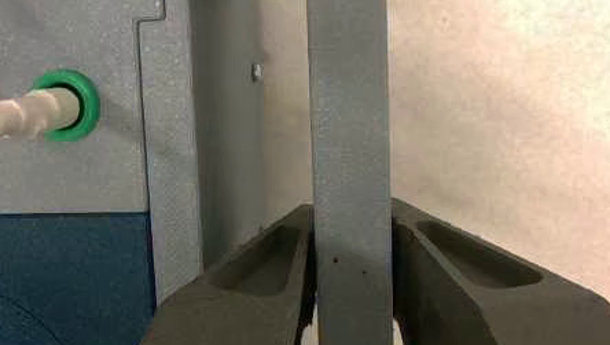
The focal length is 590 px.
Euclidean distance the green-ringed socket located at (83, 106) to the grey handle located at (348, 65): 2 inches
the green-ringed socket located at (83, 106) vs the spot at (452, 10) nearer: the green-ringed socket located at (83, 106)
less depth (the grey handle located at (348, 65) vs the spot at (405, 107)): the grey handle located at (348, 65)
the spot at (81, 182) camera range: 5 inches
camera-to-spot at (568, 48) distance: 8 inches
